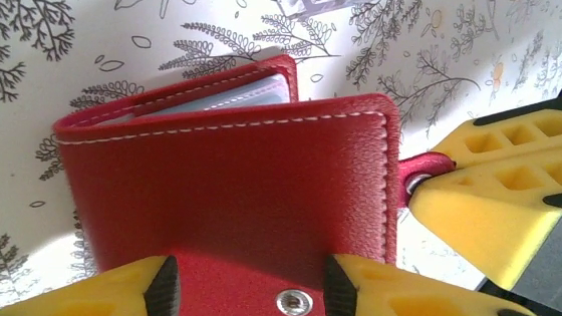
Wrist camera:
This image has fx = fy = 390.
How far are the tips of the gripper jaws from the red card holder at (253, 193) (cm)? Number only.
2.2
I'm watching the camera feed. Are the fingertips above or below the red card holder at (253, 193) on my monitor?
below
